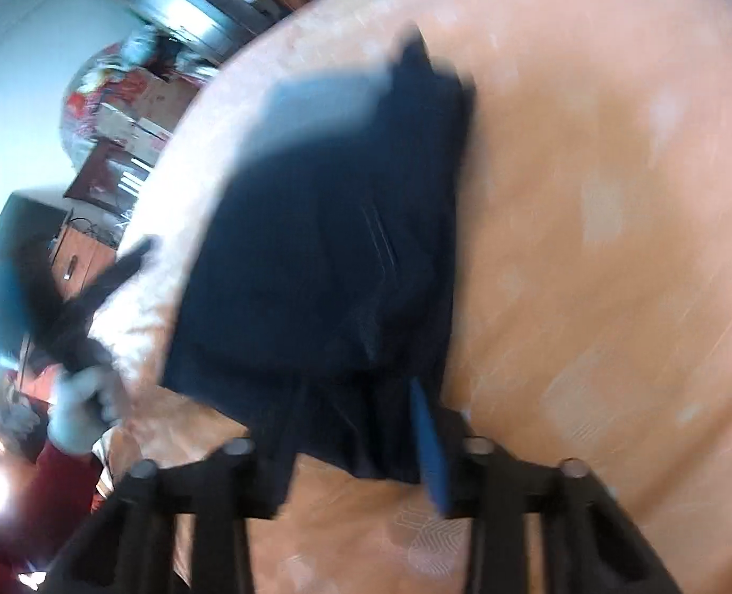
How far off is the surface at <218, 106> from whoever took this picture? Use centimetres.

67.7 centimetres

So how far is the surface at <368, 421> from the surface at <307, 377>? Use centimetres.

3.7 centimetres

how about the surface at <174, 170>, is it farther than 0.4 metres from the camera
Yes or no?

yes

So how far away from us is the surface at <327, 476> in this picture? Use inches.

5.7 inches

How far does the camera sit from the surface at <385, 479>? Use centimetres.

12.4 centimetres

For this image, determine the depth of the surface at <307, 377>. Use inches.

5.9 inches

